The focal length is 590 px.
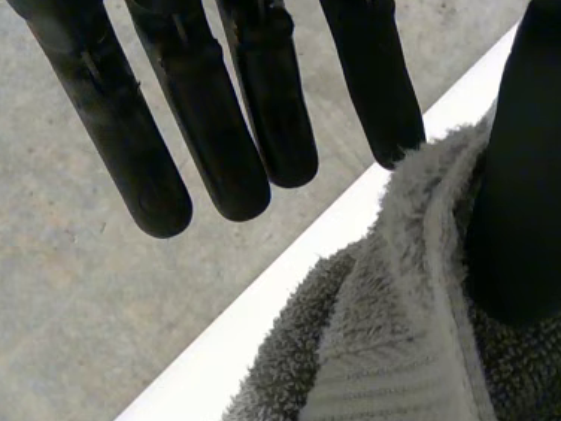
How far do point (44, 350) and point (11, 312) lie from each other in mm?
49

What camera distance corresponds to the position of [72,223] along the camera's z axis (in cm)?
61.5

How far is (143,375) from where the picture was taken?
2.061ft

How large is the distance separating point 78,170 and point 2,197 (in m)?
0.07

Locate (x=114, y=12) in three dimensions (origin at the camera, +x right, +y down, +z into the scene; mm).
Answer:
(-165, -198, 623)

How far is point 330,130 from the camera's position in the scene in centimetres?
67.1

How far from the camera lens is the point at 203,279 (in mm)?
642

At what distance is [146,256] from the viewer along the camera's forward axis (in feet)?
2.07

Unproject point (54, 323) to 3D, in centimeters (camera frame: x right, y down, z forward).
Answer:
(-22.7, 11.5, 61.1)

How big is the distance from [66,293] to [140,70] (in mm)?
239

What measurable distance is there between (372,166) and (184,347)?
292mm

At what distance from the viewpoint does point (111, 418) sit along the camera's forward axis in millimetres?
620

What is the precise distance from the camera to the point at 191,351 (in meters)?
0.61

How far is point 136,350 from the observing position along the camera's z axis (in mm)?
627

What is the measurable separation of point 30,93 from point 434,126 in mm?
408

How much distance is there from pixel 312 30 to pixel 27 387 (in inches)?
18.94

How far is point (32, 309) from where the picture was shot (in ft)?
1.99

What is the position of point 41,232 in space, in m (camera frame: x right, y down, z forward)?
(-0.236, 0.023, 0.609)
